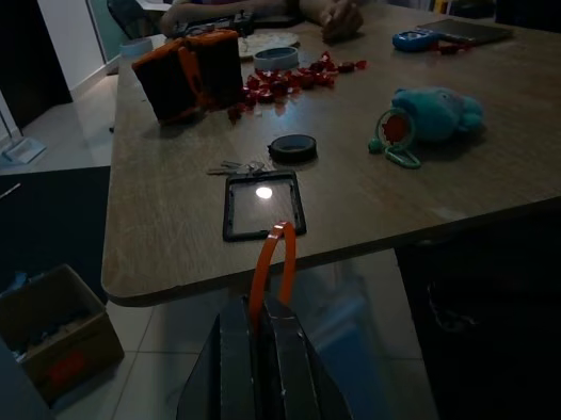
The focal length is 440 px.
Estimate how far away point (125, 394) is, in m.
1.143
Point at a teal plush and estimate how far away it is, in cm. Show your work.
Pixel: (441, 112)
Endpoints: (437, 87), (437, 141)
Apparent size = 141 − 87 = 54 px
Physical size ≈ 5.2 cm
Distance = focal length × physical size / apparent size = 440 × 5.2 / 54 = 42.4 cm
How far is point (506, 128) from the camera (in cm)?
44.1
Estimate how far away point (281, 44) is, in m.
0.892
